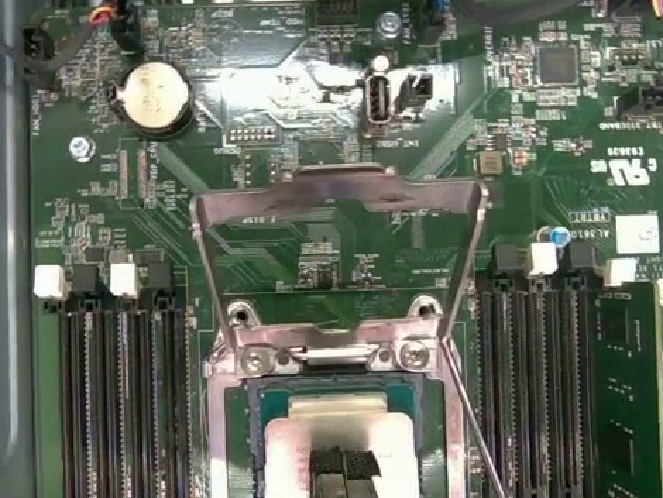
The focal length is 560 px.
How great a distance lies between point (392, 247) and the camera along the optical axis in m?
0.17

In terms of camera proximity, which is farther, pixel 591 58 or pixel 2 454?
pixel 591 58

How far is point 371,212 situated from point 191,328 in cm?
6.5

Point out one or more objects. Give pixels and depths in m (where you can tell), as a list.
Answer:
- cpu [301, 442]: 0.158 m
- thin lever [481, 439]: 0.167 m
- board [285, 127]: 0.171 m
- socket [230, 409]: 0.164 m
- plate [340, 191]

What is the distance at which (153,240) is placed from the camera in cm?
16.8

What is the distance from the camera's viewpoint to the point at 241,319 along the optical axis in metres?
0.17

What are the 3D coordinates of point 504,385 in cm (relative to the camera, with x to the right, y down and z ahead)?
(5.2, 4.1, 16.8)

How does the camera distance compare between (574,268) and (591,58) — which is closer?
(574,268)

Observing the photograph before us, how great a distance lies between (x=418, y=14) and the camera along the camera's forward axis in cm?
17.4

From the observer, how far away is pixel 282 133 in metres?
0.17

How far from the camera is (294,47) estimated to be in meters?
0.17

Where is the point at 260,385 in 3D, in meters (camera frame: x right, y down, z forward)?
(-0.021, 0.040, 0.162)

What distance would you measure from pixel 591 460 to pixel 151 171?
0.518ft

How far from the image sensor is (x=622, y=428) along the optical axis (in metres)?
0.15

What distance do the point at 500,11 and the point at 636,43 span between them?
0.05 m

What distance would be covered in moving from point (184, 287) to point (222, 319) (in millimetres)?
16

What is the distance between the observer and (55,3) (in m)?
0.18
